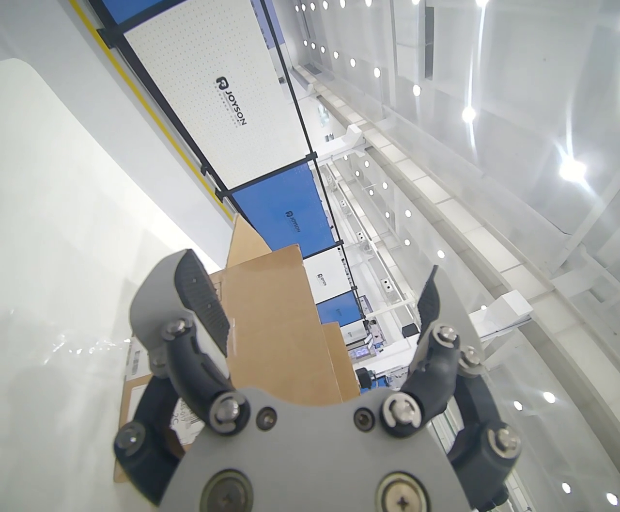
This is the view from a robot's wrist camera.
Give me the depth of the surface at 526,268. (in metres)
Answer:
7.01
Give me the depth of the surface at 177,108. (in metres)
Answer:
1.90
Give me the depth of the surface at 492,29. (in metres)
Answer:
5.67
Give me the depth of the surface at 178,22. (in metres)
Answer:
1.52
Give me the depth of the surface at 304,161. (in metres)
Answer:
2.51
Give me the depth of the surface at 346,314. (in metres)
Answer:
5.23
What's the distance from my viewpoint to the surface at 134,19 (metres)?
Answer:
1.44
